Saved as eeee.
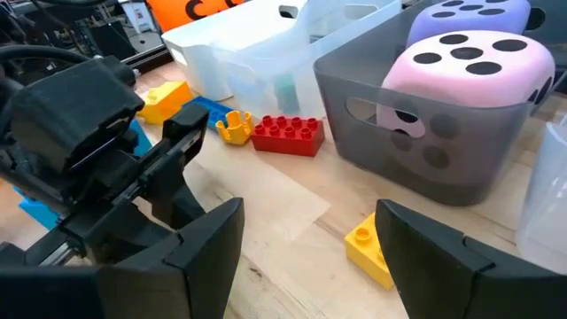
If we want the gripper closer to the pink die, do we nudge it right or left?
right
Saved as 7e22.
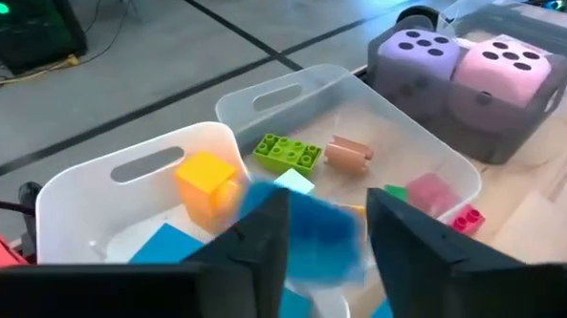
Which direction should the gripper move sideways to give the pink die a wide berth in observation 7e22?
left
